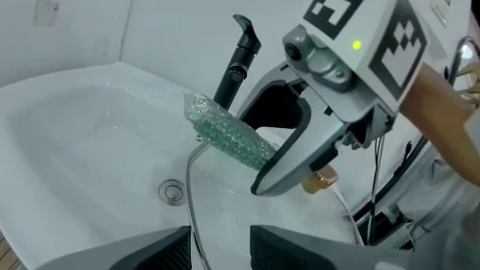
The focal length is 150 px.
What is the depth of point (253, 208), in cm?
31.6
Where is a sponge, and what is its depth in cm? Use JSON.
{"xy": [227, 132], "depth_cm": 11.0}
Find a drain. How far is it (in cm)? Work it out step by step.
Position in the image: (172, 190)
Edges: (171, 178), (171, 205)
Span in the image = 205 − 178 = 27 px
Actual span ≈ 5.4 cm
Distance = focal length × actual span ÷ span in the image = 150 × 5.4 ÷ 27 = 30.0 cm
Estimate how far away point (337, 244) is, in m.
0.050
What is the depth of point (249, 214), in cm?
30.5
